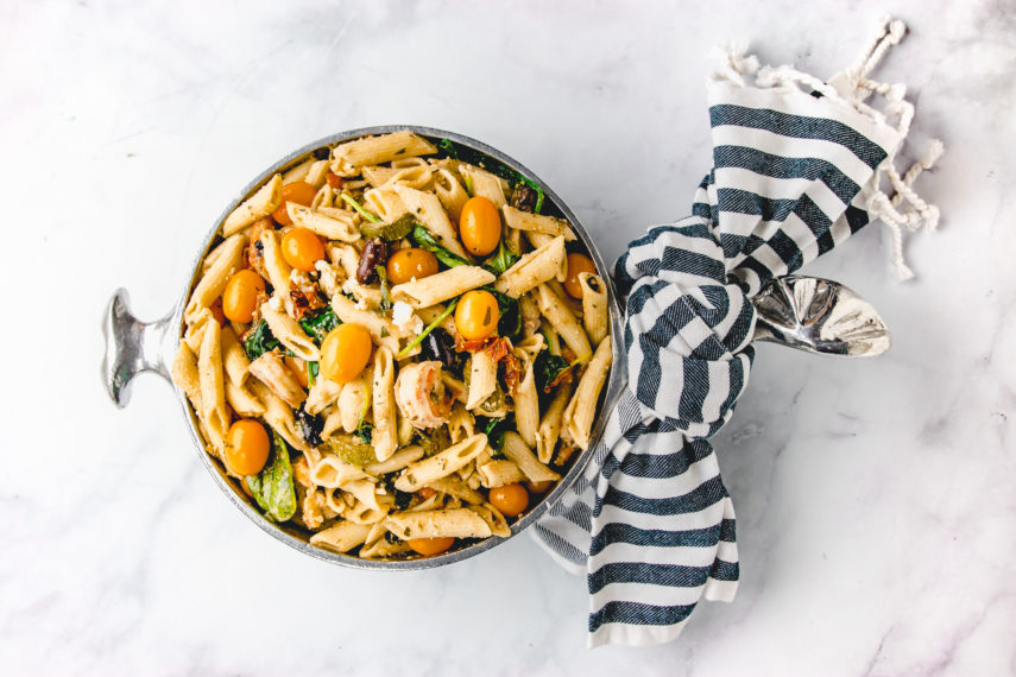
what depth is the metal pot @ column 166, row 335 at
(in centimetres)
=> 59 centimetres
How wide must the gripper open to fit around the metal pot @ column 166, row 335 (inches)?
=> 9 inches
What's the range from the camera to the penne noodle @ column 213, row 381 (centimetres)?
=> 56 centimetres
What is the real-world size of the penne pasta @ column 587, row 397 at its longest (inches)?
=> 2 inches
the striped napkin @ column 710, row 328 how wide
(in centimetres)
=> 15 centimetres
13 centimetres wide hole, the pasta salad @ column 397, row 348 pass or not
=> no
